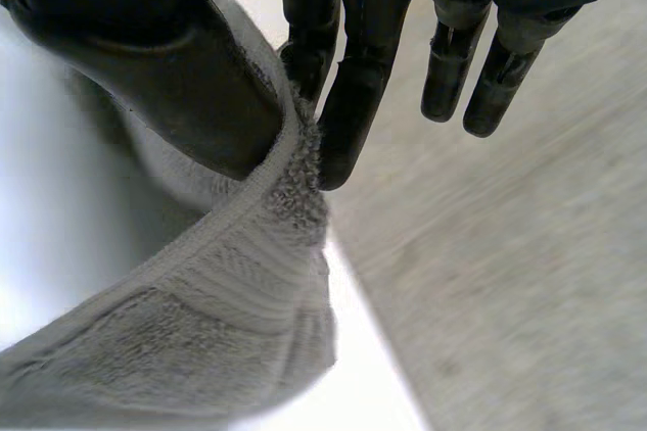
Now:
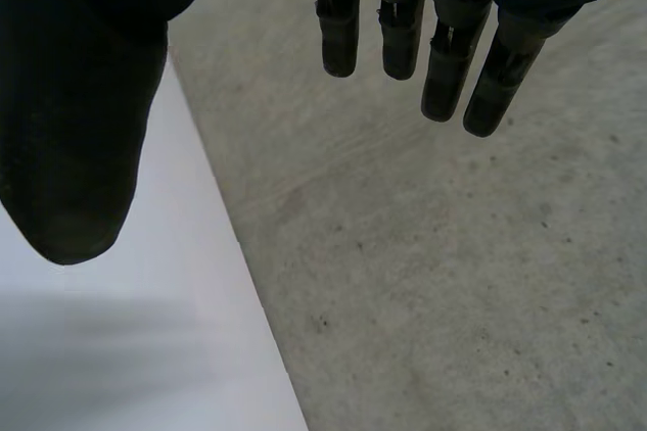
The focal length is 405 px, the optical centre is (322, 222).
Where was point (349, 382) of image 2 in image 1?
[482, 421]
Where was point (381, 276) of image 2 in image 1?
[502, 318]
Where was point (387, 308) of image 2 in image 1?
[512, 350]
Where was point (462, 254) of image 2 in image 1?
[582, 294]
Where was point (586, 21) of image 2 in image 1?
out of view
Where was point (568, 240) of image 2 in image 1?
out of view
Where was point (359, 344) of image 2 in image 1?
[488, 385]
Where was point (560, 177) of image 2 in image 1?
out of view
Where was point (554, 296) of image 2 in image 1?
out of view
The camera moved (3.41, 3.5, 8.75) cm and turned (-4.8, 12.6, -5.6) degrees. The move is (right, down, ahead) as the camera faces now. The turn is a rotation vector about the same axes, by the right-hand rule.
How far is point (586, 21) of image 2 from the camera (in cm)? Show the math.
In image 1: out of view, so can't triangulate
Estimated depth ≈ 54.1 cm
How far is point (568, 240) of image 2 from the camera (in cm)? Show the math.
In image 1: out of view, so can't triangulate
Estimated depth ≈ 49.1 cm
